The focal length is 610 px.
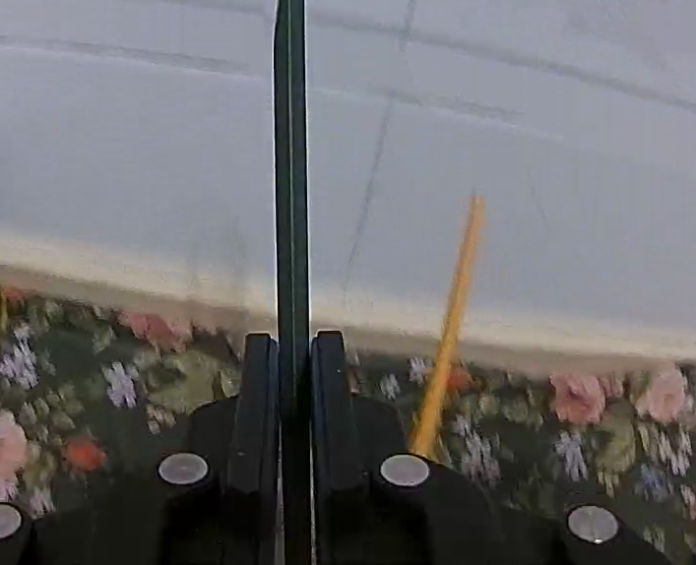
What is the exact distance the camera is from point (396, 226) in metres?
0.318

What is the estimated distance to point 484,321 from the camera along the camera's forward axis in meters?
0.360

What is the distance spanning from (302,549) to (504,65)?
0.227 m

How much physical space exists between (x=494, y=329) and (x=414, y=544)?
298mm

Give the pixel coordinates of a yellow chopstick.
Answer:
[450,324]

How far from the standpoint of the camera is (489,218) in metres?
0.315

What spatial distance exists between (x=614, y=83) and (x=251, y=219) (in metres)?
0.200

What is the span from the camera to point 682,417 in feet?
1.209

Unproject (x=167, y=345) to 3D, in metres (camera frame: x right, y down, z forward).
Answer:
(-0.104, 0.038, 0.340)

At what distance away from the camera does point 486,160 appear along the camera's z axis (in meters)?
0.294

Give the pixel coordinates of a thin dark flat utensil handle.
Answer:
(289, 156)

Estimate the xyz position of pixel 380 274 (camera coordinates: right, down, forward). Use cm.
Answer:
(1.8, -0.5, 33.7)

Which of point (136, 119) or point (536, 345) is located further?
point (536, 345)

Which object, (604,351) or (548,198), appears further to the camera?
(604,351)

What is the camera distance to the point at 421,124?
281mm

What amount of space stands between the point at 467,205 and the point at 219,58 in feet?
0.476

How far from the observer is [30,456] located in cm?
26.9

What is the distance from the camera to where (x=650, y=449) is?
13.86 inches

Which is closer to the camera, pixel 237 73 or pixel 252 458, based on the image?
pixel 252 458
